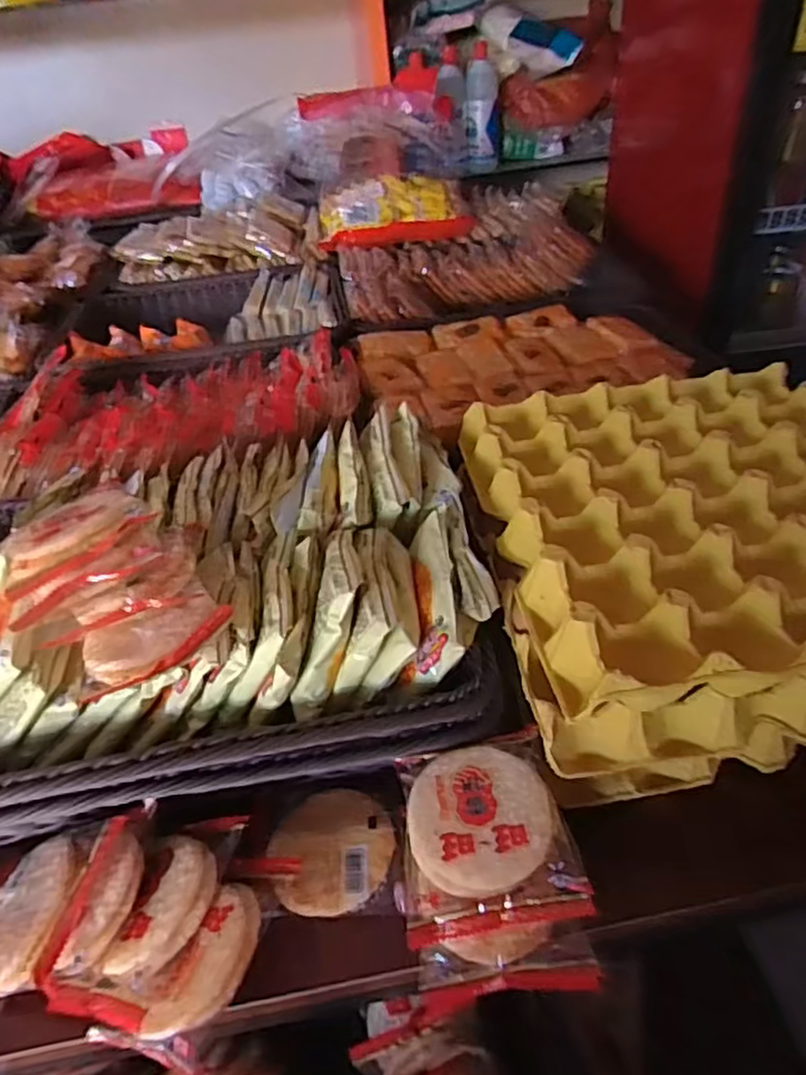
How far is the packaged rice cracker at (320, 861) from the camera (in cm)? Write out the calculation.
Endpoints: (264, 852), (396, 852)
Actual size ≈ 7.9 cm
Apparent size = 396 - 264 = 132 px
Focal length ≈ 680 px
Distance = focal length * actual size / apparent size = 680 * 7.9 / 132 = 40.7 cm
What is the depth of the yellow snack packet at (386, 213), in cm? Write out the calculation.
Endpoints: (318, 217), (465, 203)
Actual size ≈ 25.5 cm
Apparent size = sqrt((465 - 318)^2 + (217 - 203)^2) = 148 px
Distance = focal length * actual size / apparent size = 680 * 25.5 / 148 = 117.2 cm
